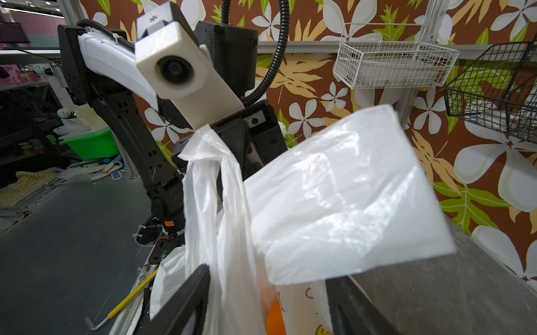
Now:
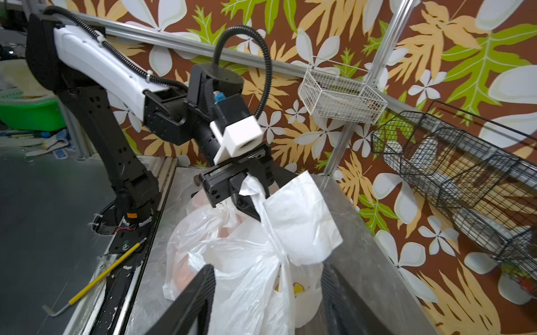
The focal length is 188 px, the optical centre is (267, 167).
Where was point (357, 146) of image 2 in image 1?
[420, 122]
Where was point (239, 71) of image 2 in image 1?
[265, 63]
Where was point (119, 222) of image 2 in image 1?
[159, 232]
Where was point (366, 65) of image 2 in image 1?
[417, 20]
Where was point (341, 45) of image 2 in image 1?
[379, 5]
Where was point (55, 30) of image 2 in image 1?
[79, 37]
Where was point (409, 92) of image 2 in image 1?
[493, 28]
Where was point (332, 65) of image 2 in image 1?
[371, 30]
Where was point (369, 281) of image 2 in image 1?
[480, 300]
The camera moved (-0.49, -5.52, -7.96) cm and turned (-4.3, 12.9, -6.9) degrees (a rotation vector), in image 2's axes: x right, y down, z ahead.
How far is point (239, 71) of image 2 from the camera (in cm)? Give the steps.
Match in image 1: (265, 63)
Lens distortion: small, but non-square pixels can throw off triangulation
Depth ≈ 64.8 cm
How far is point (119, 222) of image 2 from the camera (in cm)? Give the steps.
Match in image 1: (159, 232)
Lens distortion: small
Without the rotation = (159, 232) rotated by (4.3, -12.9, 6.9) degrees = (89, 209)
Shift in x = 89 − 119 = -30 px
Pixels from centre = 89 − 267 = -178 px
Depth = (focal length × move right − pixels from centre × move ahead) ÷ shift = (188 × (-0.49) − (-178) × (-7.96)) ÷ (-30) = (-92.12 − 1416.88) ÷ (-30) = -1509 ÷ (-30) = 50.3 cm
